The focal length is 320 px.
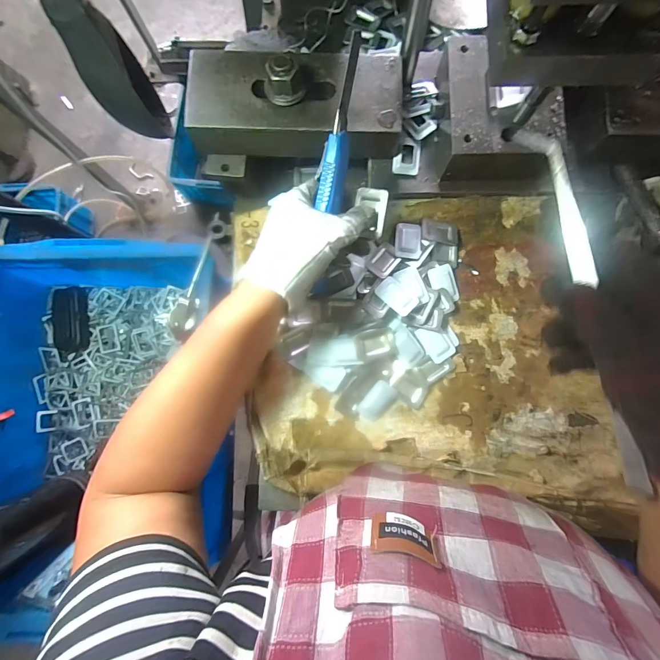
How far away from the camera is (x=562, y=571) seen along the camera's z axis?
0.657 ft

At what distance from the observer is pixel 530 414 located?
33.0cm

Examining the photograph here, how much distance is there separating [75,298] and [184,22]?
4.666 ft

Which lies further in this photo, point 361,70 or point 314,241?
point 361,70

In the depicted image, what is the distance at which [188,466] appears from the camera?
0.264m

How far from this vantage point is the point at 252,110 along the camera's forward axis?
298mm

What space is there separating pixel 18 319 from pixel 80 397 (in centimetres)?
15.3

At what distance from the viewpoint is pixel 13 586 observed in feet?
1.430

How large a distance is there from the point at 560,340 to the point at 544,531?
13.7cm

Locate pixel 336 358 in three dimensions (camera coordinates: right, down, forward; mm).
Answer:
(7, 28, 321)

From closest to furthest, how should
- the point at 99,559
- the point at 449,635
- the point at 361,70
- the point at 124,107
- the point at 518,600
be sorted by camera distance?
the point at 449,635, the point at 518,600, the point at 99,559, the point at 361,70, the point at 124,107

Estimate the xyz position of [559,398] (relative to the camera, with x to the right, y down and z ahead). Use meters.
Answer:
(0.236, 0.070, 0.332)

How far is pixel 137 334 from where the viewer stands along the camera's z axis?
569mm

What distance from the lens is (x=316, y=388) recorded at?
0.332 m

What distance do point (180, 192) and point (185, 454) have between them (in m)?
1.232

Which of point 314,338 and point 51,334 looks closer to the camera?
point 314,338

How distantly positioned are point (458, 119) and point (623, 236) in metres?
0.195

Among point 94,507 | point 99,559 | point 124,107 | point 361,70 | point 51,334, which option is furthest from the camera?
point 51,334

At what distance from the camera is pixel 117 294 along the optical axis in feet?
1.906

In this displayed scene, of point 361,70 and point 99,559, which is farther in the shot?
point 361,70

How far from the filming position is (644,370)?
201mm

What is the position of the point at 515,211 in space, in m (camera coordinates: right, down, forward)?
(0.194, -0.124, 0.338)

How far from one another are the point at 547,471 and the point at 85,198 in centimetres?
157.3
